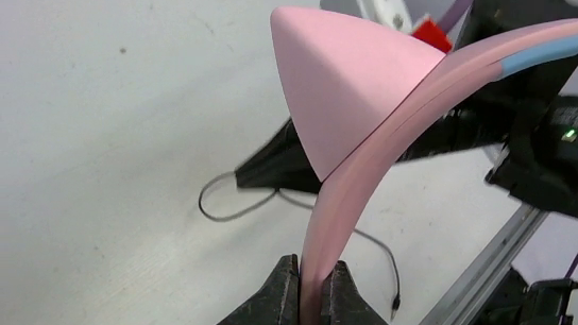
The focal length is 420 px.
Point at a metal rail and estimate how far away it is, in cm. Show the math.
Pixel: (489, 270)
Edges: (469, 264), (496, 287)
Span in the image = √((496 − 469)² + (287 − 264)²) = 35 px
Real span ≈ 5.3 cm
Distance from the camera = focal length × real span / span in the image = 420 × 5.3 / 35 = 63.6 cm
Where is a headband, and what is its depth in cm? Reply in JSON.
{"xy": [351, 175], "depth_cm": 11.2}
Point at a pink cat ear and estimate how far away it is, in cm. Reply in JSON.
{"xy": [340, 80], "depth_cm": 10.9}
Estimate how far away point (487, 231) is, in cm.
65.4
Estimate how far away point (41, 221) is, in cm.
40.0
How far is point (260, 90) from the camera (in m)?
0.548
